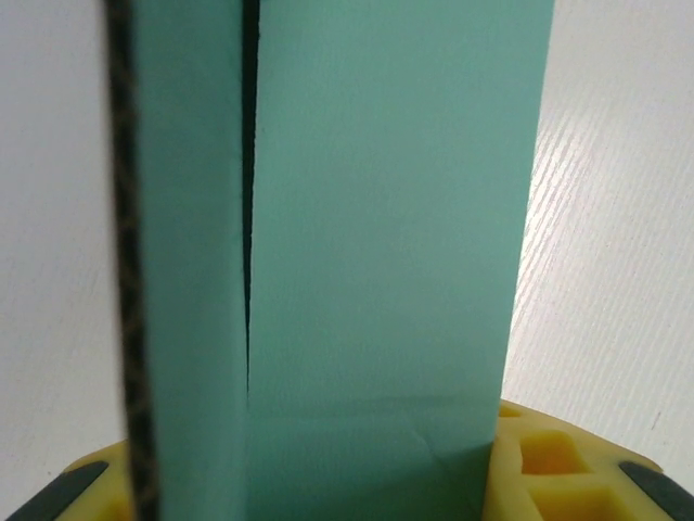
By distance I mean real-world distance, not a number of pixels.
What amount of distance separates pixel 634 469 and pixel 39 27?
0.203 metres

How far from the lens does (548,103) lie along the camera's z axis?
0.170 metres

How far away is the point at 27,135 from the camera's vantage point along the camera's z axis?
14.9 cm

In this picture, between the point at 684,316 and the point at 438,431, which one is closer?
the point at 438,431

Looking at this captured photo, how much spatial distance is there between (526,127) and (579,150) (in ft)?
0.451

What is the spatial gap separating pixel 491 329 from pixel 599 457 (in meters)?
0.026

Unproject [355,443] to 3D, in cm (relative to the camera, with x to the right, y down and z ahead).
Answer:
(0.2, 2.7, 6.4)

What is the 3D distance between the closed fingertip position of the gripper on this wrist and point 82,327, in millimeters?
120

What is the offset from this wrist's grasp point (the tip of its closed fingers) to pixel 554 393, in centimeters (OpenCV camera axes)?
(9.0, 2.4, 9.2)

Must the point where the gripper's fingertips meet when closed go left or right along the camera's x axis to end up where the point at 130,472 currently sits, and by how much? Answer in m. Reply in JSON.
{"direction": "left", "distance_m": 0.032}

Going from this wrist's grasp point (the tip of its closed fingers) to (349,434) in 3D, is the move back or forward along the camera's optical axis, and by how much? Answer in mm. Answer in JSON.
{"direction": "back", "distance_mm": 30}

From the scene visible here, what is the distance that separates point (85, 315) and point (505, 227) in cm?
15.6

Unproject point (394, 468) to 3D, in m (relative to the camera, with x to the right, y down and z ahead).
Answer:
(0.008, 0.032, 0.065)

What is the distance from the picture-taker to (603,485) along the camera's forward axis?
0.187ft

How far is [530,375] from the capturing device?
0.182 meters

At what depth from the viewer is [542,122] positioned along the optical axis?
17.0cm

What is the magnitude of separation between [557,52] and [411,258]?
0.155m

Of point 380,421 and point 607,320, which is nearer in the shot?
point 380,421

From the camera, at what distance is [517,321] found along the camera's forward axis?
7.03 inches

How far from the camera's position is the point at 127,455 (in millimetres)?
64

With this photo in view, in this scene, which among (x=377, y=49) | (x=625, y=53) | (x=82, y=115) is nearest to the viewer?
(x=377, y=49)

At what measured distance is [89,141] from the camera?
0.498ft

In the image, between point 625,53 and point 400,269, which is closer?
point 400,269

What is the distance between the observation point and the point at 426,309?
0.201 ft

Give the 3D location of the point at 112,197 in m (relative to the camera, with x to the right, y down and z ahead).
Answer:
(-0.085, -0.023, 0.155)

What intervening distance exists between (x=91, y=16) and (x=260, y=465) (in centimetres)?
16.2

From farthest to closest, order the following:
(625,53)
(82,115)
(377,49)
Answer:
(625,53), (82,115), (377,49)
